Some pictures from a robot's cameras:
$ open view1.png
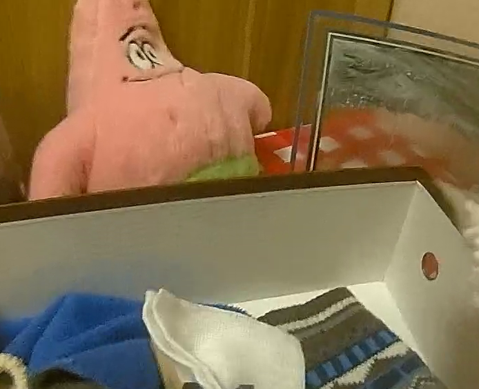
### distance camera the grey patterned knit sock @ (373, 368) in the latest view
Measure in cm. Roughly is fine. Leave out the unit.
32

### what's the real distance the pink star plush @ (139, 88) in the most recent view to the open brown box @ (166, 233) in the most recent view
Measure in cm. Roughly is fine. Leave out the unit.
12

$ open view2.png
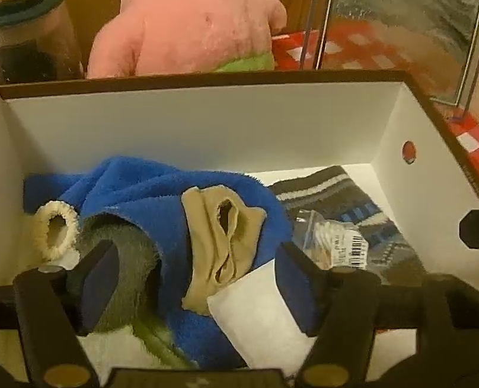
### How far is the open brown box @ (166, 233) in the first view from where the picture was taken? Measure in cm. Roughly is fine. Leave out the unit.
33

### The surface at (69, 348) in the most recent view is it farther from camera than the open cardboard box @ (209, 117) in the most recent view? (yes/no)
No

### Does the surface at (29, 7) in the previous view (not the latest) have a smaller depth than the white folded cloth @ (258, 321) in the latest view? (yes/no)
No

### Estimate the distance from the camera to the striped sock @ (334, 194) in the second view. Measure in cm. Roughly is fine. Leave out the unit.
39

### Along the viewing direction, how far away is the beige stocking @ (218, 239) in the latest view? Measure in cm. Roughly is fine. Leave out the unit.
32

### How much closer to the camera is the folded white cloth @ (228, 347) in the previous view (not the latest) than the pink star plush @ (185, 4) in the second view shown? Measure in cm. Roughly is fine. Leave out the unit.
19

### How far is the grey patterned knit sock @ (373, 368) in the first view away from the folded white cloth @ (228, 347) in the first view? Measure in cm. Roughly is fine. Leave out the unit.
19

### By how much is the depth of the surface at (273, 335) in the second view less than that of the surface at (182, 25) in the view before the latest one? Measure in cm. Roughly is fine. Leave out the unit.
20

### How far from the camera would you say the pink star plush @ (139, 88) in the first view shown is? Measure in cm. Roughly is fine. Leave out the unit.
37

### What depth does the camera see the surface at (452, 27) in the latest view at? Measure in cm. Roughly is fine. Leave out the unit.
44

